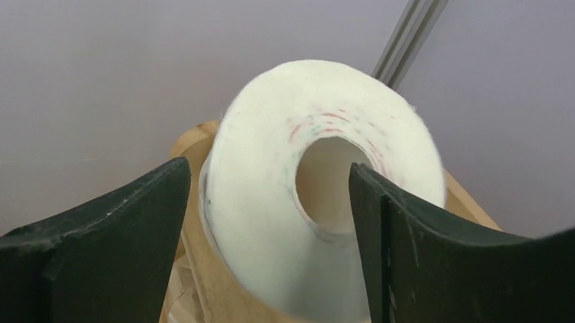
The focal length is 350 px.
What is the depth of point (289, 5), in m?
0.405
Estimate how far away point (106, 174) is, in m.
0.522
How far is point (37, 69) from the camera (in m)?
0.384
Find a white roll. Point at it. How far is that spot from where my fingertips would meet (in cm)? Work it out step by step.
Where the fingertips would meet: pixel (268, 167), depth ≈ 14.9 cm
White roll: pixel (315, 119), depth ≈ 15.5 cm
Forward = object depth − fingertip depth = 15.5 − 14.9 = 0.6 cm
Right of the fingertips ≈ 2.1 cm
Down from the fingertips ≈ -2.1 cm
Straight-line distance = √(forward² + right² + down²) = √(0.6² + 2.1² + (-2.1)²) = 3.0 cm
